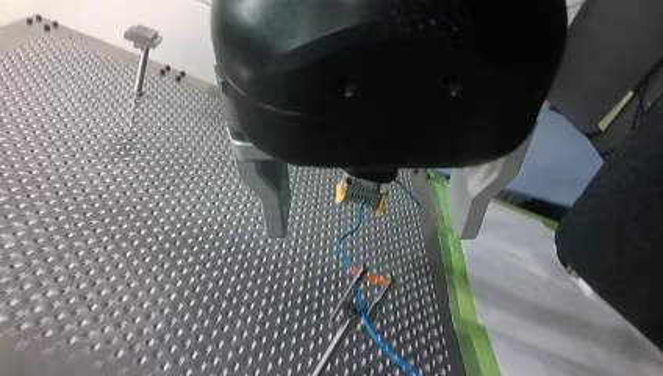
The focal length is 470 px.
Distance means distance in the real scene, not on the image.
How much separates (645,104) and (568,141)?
0.662 feet

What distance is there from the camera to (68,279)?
0.451m

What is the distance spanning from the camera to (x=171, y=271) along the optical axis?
1.666 feet

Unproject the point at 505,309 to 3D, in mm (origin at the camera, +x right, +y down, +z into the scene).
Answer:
(250, 157, 705)

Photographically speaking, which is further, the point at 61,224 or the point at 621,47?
the point at 621,47

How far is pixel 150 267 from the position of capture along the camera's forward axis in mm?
503

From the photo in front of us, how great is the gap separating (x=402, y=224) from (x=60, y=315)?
0.509m

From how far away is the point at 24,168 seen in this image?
1.795 feet

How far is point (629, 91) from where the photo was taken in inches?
50.61

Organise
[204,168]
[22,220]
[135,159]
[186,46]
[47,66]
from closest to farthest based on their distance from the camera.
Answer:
[22,220] → [135,159] → [204,168] → [47,66] → [186,46]

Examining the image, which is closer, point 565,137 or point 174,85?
point 174,85

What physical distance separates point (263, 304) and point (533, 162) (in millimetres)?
894

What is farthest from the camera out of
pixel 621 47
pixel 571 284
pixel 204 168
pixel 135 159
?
pixel 621 47

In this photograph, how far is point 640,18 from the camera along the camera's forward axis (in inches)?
50.07

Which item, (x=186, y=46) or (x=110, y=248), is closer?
(x=110, y=248)

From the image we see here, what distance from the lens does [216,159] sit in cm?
72.5

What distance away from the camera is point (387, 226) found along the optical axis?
759mm

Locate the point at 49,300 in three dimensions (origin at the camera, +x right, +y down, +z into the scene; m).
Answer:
(-0.257, 0.087, 0.426)

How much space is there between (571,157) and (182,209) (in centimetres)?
105.4

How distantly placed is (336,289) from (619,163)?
0.668 metres

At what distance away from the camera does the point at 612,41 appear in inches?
52.95

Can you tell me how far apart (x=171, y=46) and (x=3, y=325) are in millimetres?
950

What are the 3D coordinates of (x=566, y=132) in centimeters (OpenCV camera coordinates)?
(66.3, -20.3, 137.5)
